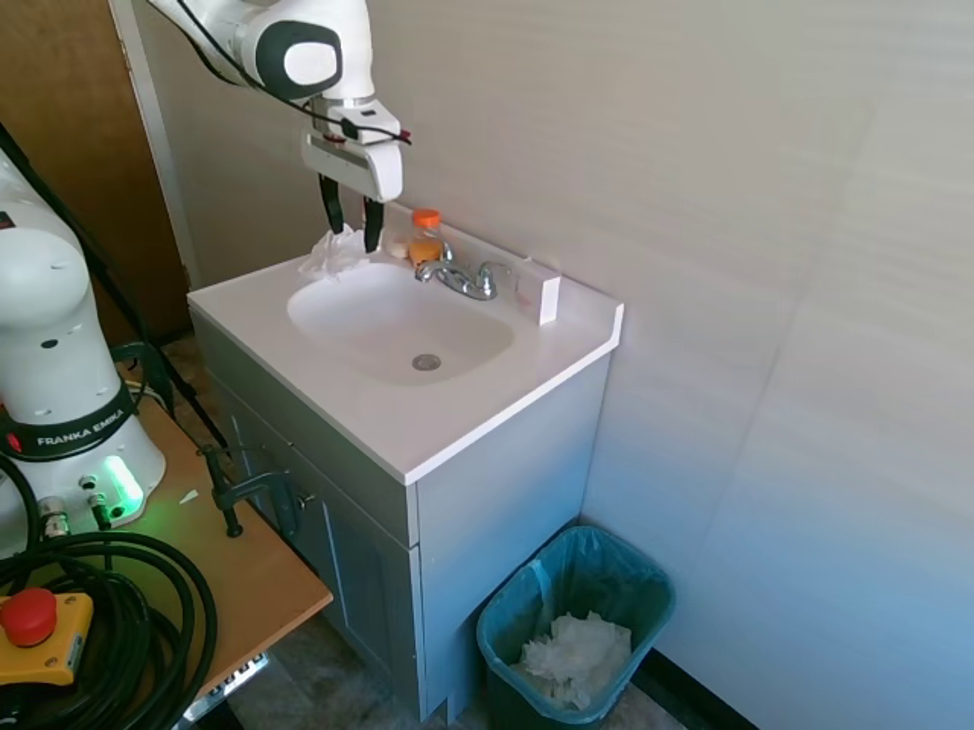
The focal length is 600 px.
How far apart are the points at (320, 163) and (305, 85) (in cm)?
18.4
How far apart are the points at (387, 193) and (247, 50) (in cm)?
22.9
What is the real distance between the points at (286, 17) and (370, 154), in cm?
17.5
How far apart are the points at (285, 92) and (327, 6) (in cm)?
11.3
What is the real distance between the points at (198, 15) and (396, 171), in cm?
28.4
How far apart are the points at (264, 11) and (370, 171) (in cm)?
21.3
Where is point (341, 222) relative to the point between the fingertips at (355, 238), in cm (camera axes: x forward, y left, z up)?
1.8, 2.6, 2.8
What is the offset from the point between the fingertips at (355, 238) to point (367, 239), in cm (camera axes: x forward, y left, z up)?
-4.3, -2.8, -1.1
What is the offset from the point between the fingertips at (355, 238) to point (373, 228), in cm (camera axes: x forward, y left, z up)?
-5.0, -3.8, 0.3
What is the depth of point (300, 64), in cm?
69.2
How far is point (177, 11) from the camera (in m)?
0.685
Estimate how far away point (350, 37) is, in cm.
73.8
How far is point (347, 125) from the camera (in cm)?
77.8
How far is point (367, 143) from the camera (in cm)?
78.2
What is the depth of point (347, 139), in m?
0.798
